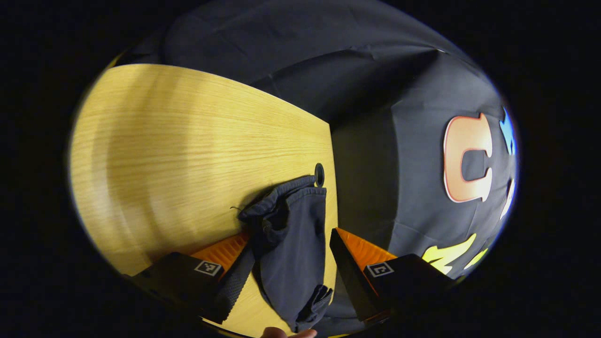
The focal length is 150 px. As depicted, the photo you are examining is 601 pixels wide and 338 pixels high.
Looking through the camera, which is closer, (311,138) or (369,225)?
(311,138)

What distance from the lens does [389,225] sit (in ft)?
1.116

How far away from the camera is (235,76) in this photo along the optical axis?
1.112 feet

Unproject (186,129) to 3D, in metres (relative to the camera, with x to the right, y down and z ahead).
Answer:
(-0.082, -0.035, 0.081)

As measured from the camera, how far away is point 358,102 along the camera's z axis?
0.353m

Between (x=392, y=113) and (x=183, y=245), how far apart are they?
0.448 m

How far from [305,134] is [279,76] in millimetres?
283

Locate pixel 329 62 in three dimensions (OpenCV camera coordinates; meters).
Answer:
(0.084, -0.355, 0.314)

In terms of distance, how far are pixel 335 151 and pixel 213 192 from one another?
1.233 feet

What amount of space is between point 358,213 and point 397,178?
0.163 m

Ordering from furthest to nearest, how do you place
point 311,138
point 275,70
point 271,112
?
point 275,70, point 311,138, point 271,112

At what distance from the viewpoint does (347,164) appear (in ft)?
1.331

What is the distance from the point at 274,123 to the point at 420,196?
395 millimetres

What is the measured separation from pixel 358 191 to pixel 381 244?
0.686 ft

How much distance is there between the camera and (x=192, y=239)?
0.079m

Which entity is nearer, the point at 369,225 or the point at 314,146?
the point at 314,146

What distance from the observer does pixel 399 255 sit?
332mm

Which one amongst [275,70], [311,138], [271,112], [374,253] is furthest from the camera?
[275,70]

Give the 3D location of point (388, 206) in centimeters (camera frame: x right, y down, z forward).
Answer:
(23.3, 10.4, 33.9)

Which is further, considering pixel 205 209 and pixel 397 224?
pixel 397 224

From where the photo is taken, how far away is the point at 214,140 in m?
0.105

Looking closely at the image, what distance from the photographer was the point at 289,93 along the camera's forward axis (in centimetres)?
42.0

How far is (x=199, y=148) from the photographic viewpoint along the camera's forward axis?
9.3 centimetres
